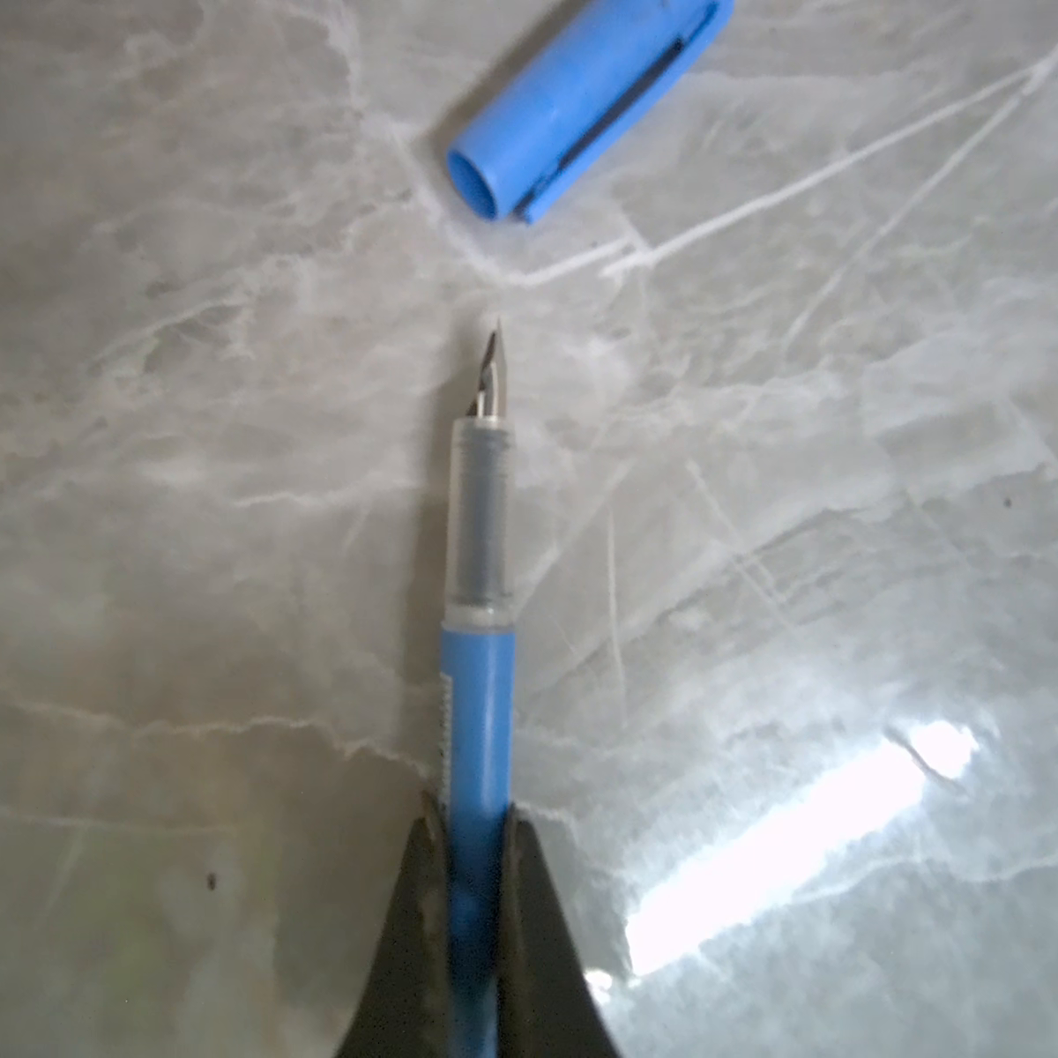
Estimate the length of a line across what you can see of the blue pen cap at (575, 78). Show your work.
Real size ≈ 1.7 cm
Opposite edges: (545, 48), (627, 129)
Size in the image = √((627 - 545)² + (129 - 48)²) = 115 px
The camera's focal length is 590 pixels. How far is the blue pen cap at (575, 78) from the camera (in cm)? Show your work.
Distance = focal length × real size / size in the image = 590 × 1.7 / 115 = 8.7 cm
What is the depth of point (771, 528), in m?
0.10
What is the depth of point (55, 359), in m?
0.10
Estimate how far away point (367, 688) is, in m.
0.10
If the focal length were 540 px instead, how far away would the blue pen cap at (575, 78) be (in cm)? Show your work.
Distance = focal length × real size / size in the image = 540 × 1.7 / 115 = 8.0 cm
